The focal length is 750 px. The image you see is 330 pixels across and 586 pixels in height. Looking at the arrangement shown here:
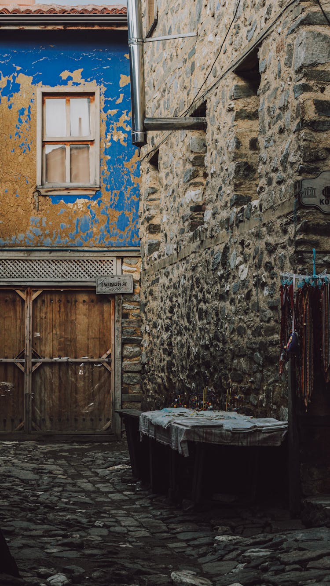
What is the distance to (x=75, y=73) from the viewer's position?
11.3 m

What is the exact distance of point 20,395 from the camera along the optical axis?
37.1 ft

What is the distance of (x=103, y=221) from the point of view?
11.3 metres

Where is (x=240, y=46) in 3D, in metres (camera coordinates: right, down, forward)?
(0.68, -2.22, 6.71)

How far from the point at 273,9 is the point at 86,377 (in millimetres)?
6766

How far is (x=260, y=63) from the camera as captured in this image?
6230mm

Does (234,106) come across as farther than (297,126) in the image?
Yes

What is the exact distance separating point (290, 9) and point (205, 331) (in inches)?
130

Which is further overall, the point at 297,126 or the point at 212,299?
the point at 212,299

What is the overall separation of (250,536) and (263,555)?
0.52m

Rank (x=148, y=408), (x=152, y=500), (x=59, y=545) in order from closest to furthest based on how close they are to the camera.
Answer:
(x=59, y=545) < (x=152, y=500) < (x=148, y=408)

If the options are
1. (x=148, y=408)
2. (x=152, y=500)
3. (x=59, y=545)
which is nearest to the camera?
(x=59, y=545)

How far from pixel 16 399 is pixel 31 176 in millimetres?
3389

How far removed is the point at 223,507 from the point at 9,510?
5.72 ft

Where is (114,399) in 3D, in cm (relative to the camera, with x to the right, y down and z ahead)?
(-76, 161, 1122)

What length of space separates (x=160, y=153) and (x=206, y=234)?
2684 millimetres

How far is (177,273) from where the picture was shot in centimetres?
897

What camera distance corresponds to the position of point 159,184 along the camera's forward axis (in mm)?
10594

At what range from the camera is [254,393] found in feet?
20.6

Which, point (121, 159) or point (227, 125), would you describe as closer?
point (227, 125)

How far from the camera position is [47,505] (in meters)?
6.34

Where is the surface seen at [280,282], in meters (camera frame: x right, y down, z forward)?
(0.88, -0.08, 5.68)

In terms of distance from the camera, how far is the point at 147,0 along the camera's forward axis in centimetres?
1049
